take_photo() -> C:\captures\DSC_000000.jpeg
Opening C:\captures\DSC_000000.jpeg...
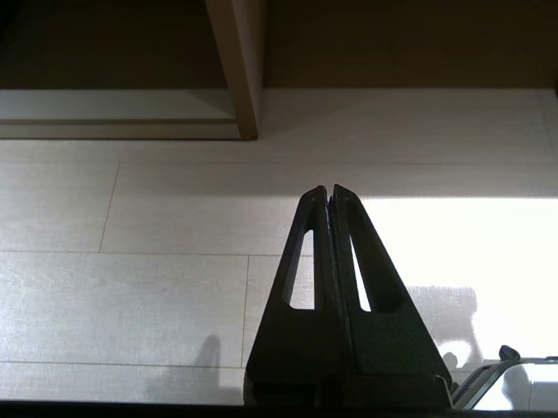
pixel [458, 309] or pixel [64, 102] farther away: pixel [64, 102]
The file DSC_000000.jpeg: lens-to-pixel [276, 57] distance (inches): 34.5
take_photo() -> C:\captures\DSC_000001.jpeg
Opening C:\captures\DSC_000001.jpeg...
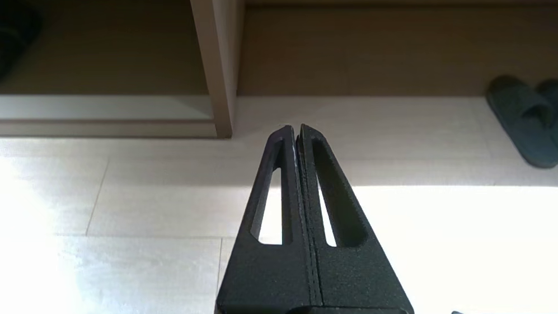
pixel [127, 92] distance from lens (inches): 33.9
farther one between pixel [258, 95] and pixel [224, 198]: pixel [258, 95]
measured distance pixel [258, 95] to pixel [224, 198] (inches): 11.9
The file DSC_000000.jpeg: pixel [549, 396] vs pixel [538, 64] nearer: pixel [549, 396]
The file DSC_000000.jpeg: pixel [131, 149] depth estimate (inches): 31.9
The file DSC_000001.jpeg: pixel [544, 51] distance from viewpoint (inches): 40.7
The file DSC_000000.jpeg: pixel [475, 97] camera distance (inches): 31.5
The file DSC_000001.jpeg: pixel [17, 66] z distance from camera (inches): 35.5
